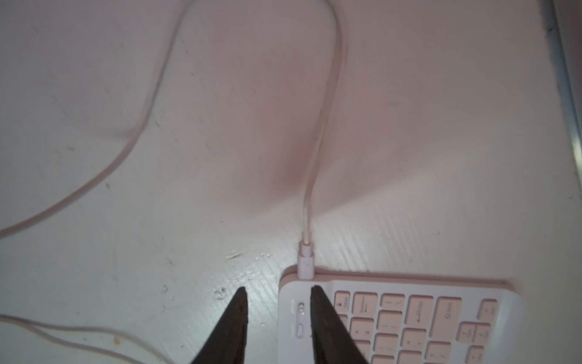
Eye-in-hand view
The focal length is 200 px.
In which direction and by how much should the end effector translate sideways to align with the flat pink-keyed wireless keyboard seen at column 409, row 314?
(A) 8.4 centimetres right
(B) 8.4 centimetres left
(A)
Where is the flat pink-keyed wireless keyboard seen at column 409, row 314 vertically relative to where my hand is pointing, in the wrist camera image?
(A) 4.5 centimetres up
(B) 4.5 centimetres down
(B)
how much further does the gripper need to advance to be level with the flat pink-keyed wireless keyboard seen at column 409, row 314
2.1 centimetres
